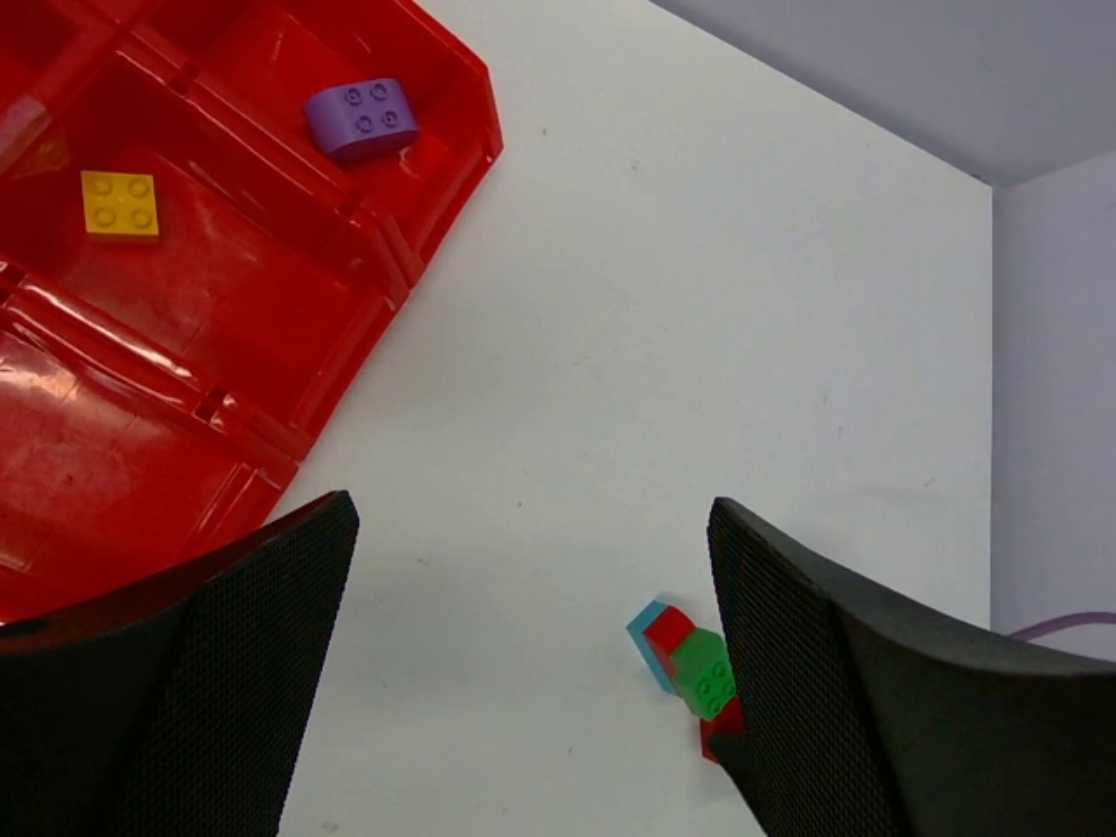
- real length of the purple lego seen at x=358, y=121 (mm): 57
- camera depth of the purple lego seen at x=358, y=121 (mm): 382
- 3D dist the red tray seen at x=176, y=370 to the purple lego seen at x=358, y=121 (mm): 178
